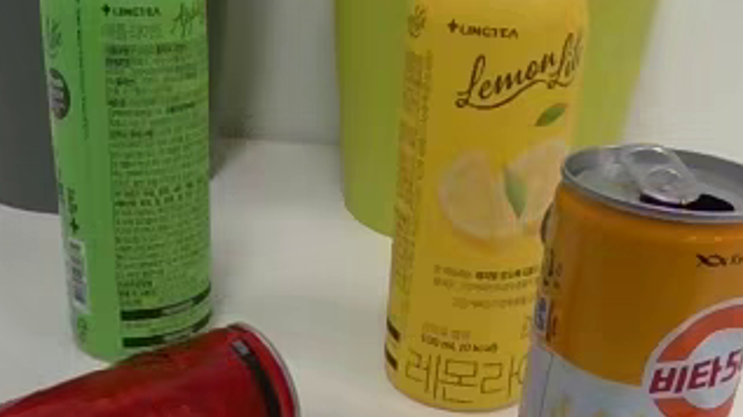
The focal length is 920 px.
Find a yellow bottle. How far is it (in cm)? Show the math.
Pixel: (495, 48)
Edges: (405, 119), (571, 131)
Apparent span = sqrt((571 - 405)**2 + (131 - 119)**2) = 166 px
Actual span ~ 5.9 cm
Distance from the camera = focal length * actual span / apparent span = 920 * 5.9 / 166 = 32.7 cm
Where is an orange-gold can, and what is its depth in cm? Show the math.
Pixel: (648, 291)
Edges: (527, 363), (728, 412)
Apparent span = sqrt((728 - 527)**2 + (412 - 363)**2) = 207 px
Actual span ~ 5.0 cm
Distance from the camera = focal length * actual span / apparent span = 920 * 5.0 / 207 = 22.2 cm
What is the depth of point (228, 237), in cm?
52.6
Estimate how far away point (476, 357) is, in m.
0.35
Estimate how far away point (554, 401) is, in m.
0.24
